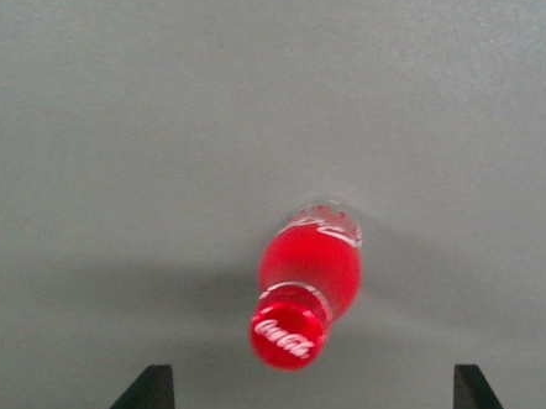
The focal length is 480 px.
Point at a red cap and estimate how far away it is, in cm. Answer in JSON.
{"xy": [289, 324], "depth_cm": 15.0}
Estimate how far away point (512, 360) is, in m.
0.35
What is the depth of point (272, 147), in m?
0.33
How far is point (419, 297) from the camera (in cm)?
34.3
